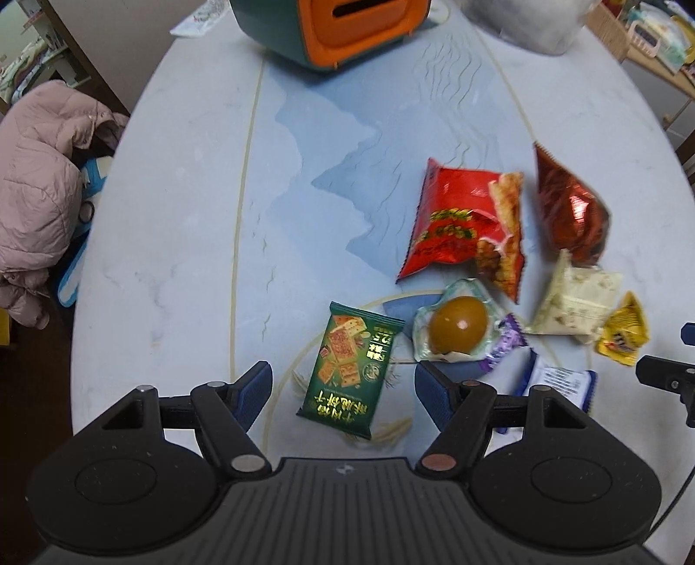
Drawing a vertical line through the brown egg seen at 459,324, how many of the green cracker packet seen at 346,383 and the brown egg seen at 459,324 lie strictly to its right in the picture: one or none?
=> None
Which side of the brown egg seen at 459,324, right or left in the image, would need padding to protect it from a sideways knock against the green cracker packet seen at 346,383?
=> Left
